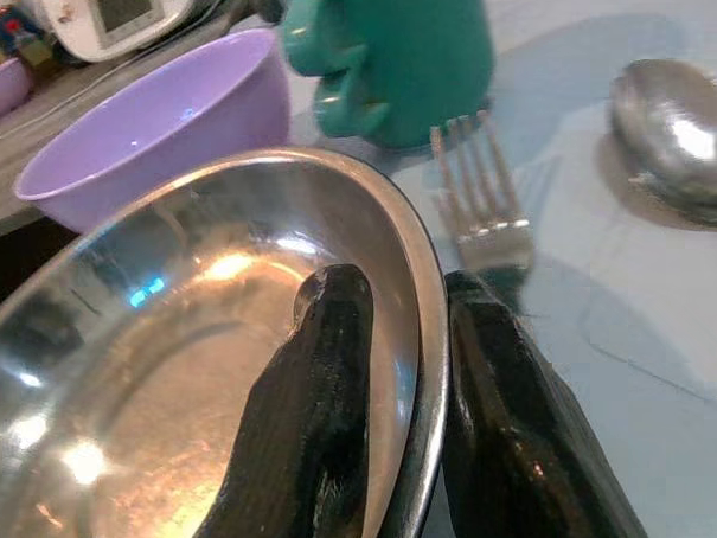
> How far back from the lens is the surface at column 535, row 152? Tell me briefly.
Depth: 18.3 cm.
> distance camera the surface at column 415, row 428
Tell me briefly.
The surface at column 415, row 428 sits about 7.1 cm away.
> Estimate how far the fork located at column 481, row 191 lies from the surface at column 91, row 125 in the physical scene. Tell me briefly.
22.9 cm
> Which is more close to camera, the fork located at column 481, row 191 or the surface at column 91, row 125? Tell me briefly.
I'd say the fork located at column 481, row 191.
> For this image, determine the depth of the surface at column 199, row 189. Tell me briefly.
17.0 cm, roughly.
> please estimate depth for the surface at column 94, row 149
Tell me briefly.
It's roughly 27.1 cm from the lens.
